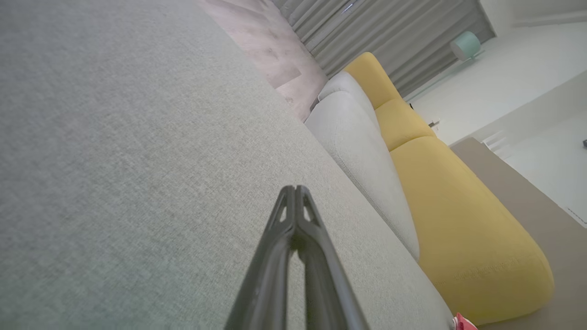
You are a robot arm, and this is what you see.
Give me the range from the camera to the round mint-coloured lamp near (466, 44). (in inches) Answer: 96.1 in
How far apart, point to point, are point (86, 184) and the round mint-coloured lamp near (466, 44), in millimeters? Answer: 3450 mm
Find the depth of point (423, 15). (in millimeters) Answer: 2835 mm
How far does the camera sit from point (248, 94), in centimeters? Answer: 29.9 cm
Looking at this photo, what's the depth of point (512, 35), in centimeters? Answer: 244.7 cm
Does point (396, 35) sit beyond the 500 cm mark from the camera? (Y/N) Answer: N
